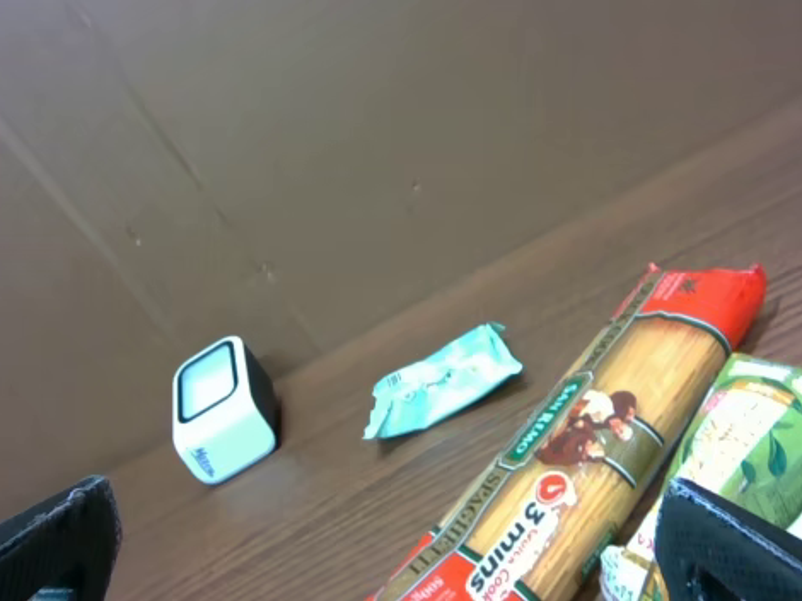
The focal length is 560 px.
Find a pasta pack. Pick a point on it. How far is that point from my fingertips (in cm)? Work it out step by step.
Where the fingertips would meet: pixel (384, 508), depth ≈ 9.5 cm
Pasta pack: pixel (505, 557), depth ≈ 26.1 cm
Ahead = object depth - fingertip depth = 26.1 - 9.5 = 16.6 cm
Right of the fingertips ≈ 5.7 cm
Down from the fingertips ≈ 8.4 cm
Total distance = √(ahead² + right² + down²) = √(16.6² + 5.7² + 8.4²) = 19.5 cm
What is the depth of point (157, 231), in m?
0.625
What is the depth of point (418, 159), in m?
0.596
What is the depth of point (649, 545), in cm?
21.5
